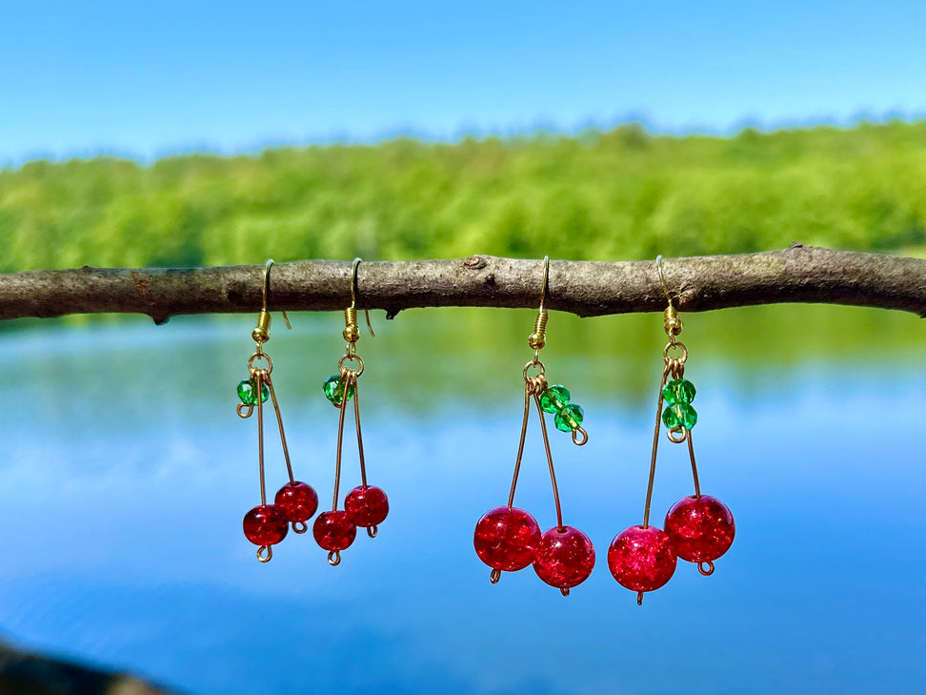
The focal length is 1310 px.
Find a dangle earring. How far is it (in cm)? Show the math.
Pixel: (687, 514)
Opposite edges: (660, 255), (660, 587)
Span in pixels = 587 - 255 = 332 px
Actual span ≈ 5.7 cm
Depth = focal length · actual span / span in pixels = 1310 · 5.7 / 332 = 22.5 cm
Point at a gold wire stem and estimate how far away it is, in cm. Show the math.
Pixel: (655, 457)
Opposite edges: (640, 603), (664, 371)
Span in pixels = √((664 - 640)² + (603 - 371)²) = 233 px
Actual span ≈ 4.0 cm
Depth = focal length · actual span / span in pixels = 1310 · 4.0 / 233 = 22.5 cm
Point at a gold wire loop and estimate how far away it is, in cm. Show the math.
Pixel: (541, 313)
Opposite edges: (538, 354), (547, 256)
Span in pixels = √((547 - 538)² + (354 - 256)²) = 98 px
Actual span ≈ 1.7 cm
Depth = focal length · actual span / span in pixels = 1310 · 1.7 / 98 = 22.7 cm
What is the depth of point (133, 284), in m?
0.220
